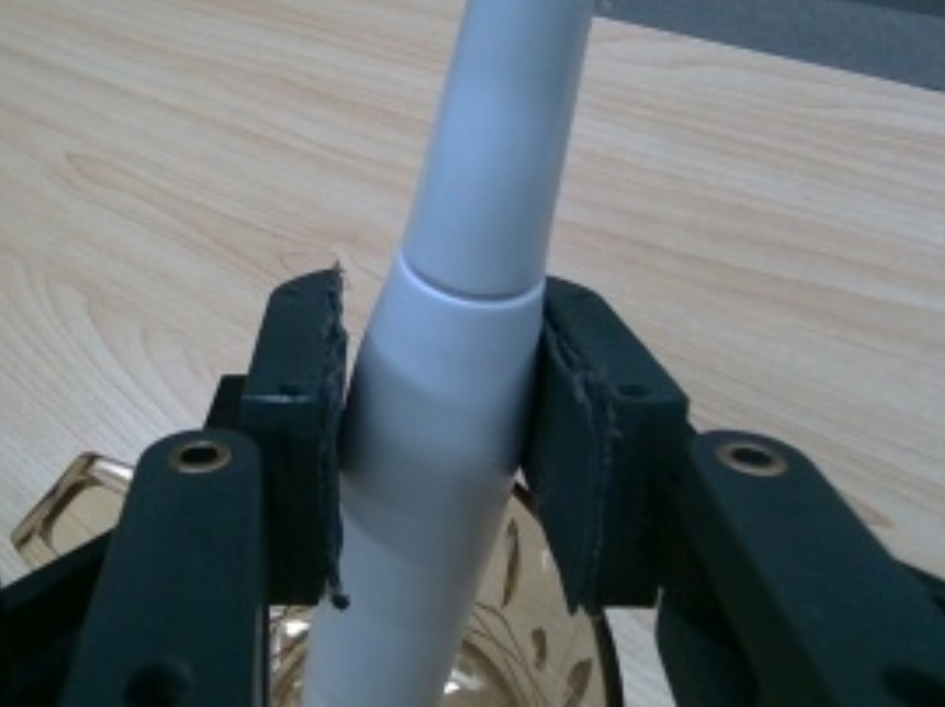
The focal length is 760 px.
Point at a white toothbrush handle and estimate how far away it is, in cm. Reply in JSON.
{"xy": [488, 197], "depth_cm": 7.8}
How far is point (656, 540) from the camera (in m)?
0.075
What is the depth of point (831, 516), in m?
0.060
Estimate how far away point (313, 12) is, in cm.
38.2
